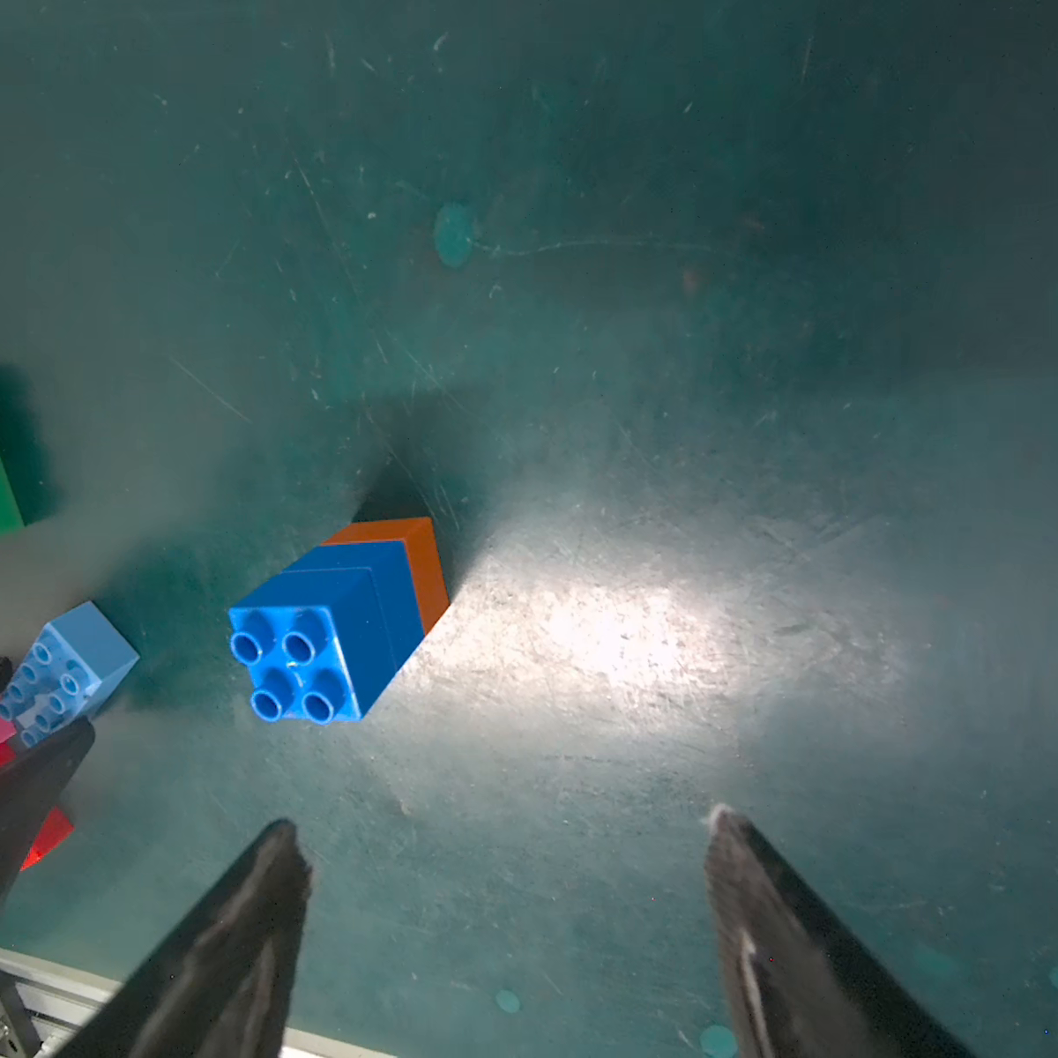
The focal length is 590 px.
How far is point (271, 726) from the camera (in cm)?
25.2
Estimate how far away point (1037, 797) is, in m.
0.16
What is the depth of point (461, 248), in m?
0.17
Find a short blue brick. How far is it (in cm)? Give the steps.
Pixel: (310, 641)
Edges: (248, 667), (386, 627)
Apparent size = sqrt((386 - 248)^2 + (667 - 627)^2) = 144 px
True size: about 3.8 cm
Depth = focal length * true size / apparent size = 590 * 3.8 / 144 = 15.6 cm
